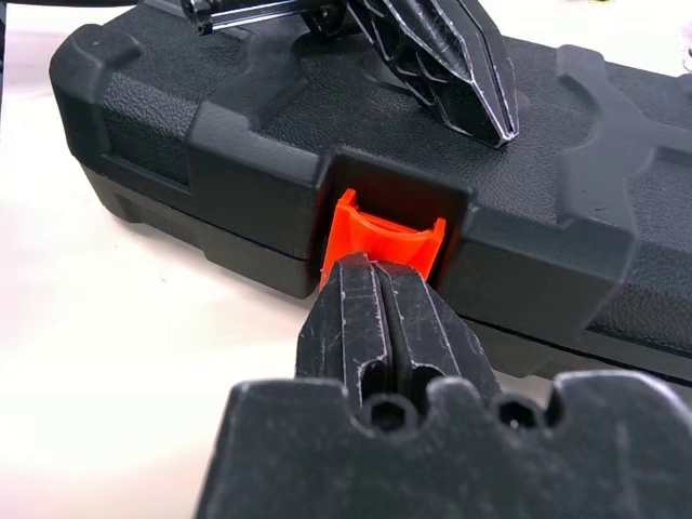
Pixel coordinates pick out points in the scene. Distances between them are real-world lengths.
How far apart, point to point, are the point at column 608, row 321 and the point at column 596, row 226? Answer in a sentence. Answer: The distance from the point at column 608, row 321 to the point at column 596, row 226 is 0.025 m.
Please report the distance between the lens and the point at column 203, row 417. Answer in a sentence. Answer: The estimated depth of the point at column 203, row 417 from the camera is 0.121 m.
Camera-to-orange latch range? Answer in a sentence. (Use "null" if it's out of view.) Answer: The camera sees the orange latch at a depth of 0.097 m.
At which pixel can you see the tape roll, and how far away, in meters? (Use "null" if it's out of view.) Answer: null
